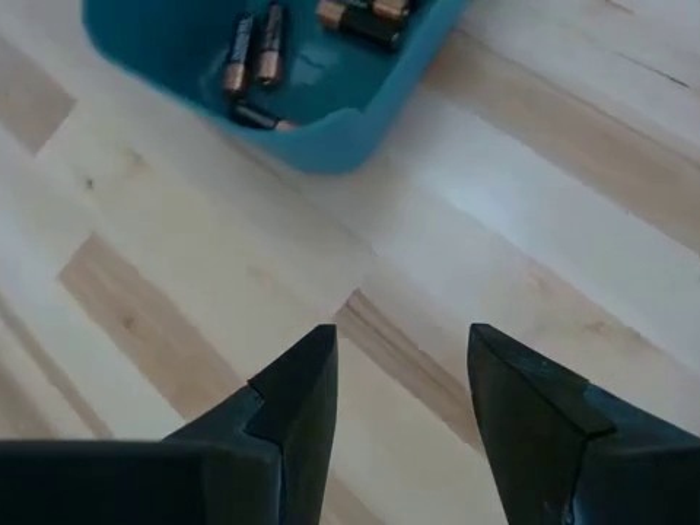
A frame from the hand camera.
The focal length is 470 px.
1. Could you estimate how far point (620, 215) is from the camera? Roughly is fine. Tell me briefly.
I'd estimate 22 cm.
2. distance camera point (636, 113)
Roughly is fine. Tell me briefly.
About 23 cm from the camera.
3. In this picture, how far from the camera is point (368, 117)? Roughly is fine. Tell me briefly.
I'd say 21 cm.
